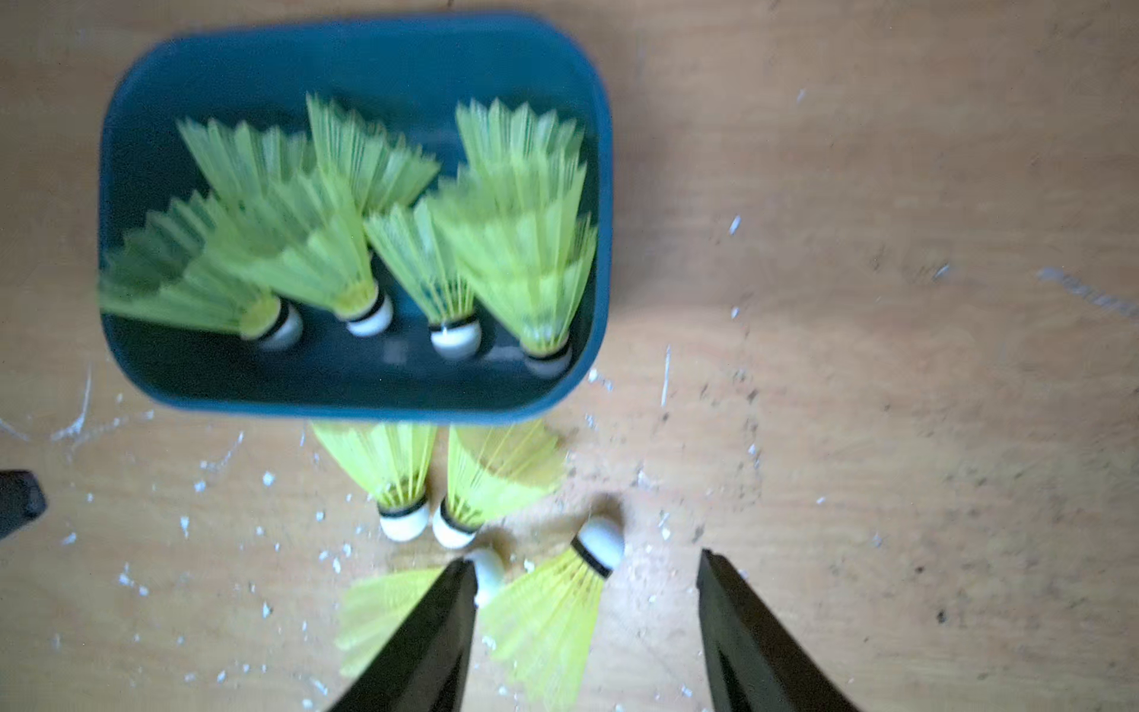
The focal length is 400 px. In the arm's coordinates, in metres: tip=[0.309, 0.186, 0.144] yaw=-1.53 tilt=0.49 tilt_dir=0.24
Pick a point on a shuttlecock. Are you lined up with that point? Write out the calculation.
Shuttlecock: pixel (504, 463)
Where the gripper would land: (599, 453)
Gap right in the image ≈ -0.046 m
Gap up in the image ≈ 0.002 m
Image right, in the arm's axes = (cos(yaw), sin(yaw)) = (cos(-1.53), sin(-1.53)) = (0.041, -0.999)
Image up, in the arm's axes = (-sin(yaw), cos(yaw)) = (0.999, 0.041)
Move = gap right × image right + gap up × image up = -0.046 × (0.041, -0.999) + 0.002 × (0.999, 0.041) = (0.000, 0.046) m
Target = tip + move = (0.309, 0.186) + (0.000, 0.046) = (0.309, 0.232) m
Length of the move = √(0.000² + 0.046²) = 0.046 m
Lined up (within 0.02 m)? 0.046 ≥ 0.02, so no
